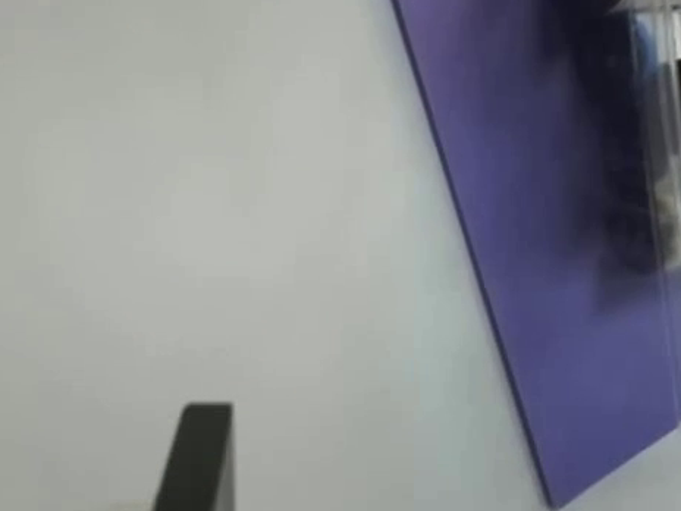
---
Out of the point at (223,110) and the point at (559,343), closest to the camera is the point at (223,110).
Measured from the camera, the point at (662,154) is 29.3 centimetres away.
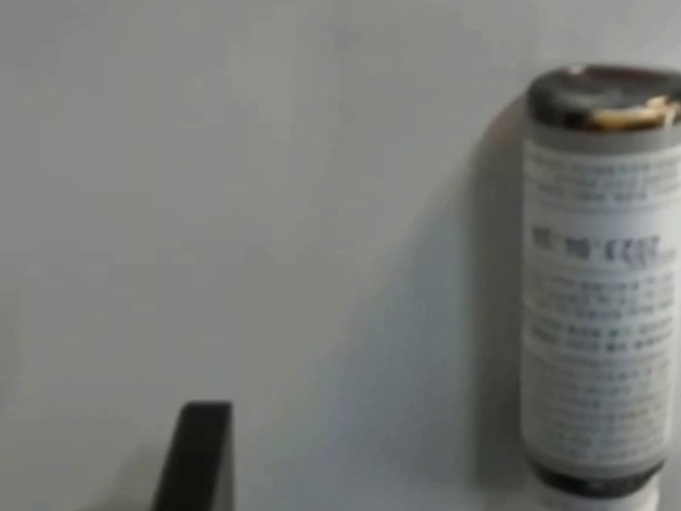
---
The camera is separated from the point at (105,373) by 17.2 centimetres.
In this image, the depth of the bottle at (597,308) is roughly 15.5 centimetres.
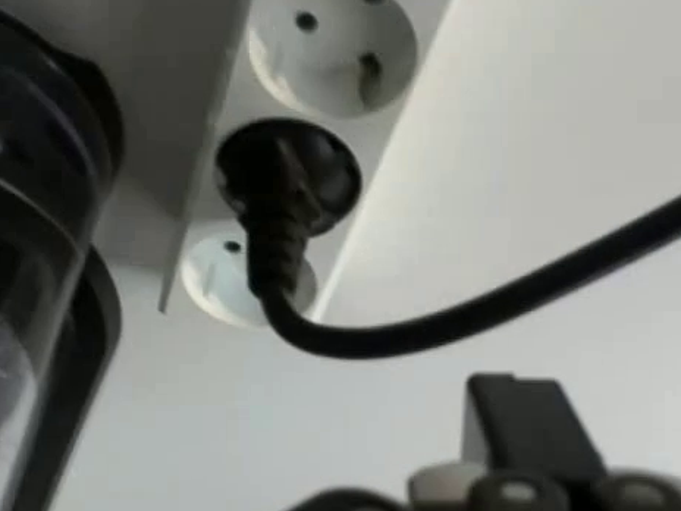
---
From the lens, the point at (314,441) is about 43.7 centimetres away.
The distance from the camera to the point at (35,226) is 27.7 centimetres.
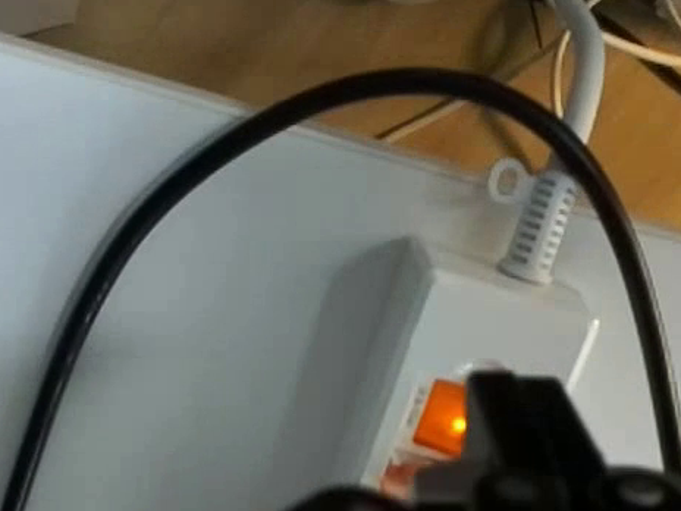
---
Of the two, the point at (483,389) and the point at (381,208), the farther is the point at (381,208).
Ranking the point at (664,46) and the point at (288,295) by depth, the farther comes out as the point at (664,46).
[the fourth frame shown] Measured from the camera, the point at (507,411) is 15.2 centimetres away.
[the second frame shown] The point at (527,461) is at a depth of 17.7 centimetres.
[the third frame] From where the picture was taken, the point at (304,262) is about 30.9 centimetres away.
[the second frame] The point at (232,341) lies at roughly 17.3 centimetres from the camera.
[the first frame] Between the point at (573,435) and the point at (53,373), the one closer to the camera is the point at (53,373).
